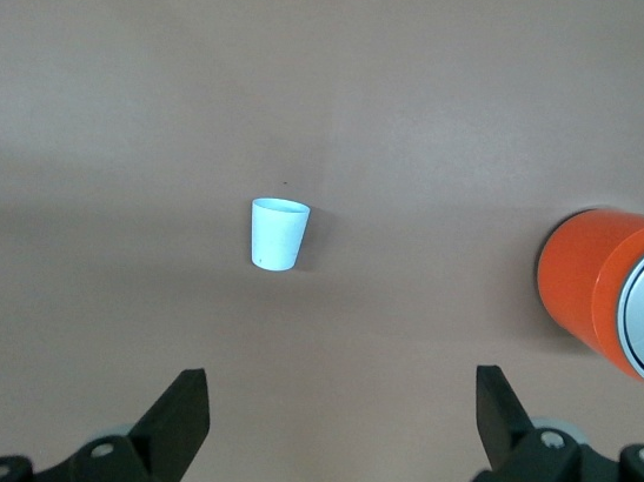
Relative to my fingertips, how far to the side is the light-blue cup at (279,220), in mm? Left: 102 millimeters.
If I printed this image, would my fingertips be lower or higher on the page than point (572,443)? Higher.
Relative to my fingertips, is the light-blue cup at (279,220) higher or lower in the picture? Higher.
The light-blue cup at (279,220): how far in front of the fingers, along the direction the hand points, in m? 0.414 meters.
